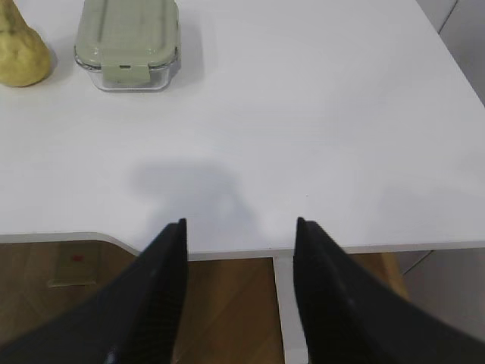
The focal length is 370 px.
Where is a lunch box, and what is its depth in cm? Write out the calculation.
Pixel: (127, 42)
Edges: (74, 46), (179, 46)
Size in the image = 179 - 74 = 105 px
Actual size: about 10.5 cm
Distance = focal length * actual size / size in the image = 370 * 10.5 / 105 = 37.0 cm
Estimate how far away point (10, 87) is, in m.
0.412
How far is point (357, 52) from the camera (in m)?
0.509
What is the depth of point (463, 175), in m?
0.398
